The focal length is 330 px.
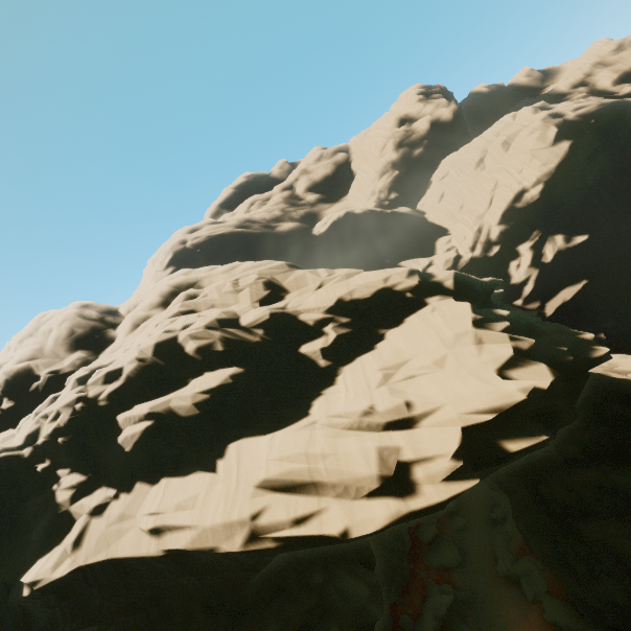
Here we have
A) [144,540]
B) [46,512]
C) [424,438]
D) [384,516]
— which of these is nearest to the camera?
[384,516]

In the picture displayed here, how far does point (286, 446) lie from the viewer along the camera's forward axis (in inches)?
401

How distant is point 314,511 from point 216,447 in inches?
192

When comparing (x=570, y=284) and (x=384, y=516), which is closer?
(x=384, y=516)

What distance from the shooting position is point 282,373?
1387 centimetres

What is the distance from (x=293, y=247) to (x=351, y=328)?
5528 cm

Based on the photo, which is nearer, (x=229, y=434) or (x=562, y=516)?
(x=229, y=434)

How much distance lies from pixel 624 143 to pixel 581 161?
7.35m

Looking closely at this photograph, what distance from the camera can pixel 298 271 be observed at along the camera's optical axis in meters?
19.5

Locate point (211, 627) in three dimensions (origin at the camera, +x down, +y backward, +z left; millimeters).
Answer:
(10866, -11471, 3619)

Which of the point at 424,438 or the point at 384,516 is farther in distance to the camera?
the point at 424,438

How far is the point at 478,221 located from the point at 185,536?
183 ft

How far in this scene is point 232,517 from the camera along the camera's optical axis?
927 cm

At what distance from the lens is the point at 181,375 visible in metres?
14.7

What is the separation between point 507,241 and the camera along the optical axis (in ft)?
167

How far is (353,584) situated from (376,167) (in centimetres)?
7115

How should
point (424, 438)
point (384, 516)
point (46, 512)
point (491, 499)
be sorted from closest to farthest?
point (384, 516)
point (424, 438)
point (46, 512)
point (491, 499)

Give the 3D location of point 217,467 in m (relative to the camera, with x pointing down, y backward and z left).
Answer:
(5.17, -11.32, 3.32)

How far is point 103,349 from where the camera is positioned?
2209 cm

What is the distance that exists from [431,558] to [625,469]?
53.0ft

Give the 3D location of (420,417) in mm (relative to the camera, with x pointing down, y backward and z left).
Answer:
(2950, -9569, -3043)

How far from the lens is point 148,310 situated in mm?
22033

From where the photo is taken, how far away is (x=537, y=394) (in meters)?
8.92
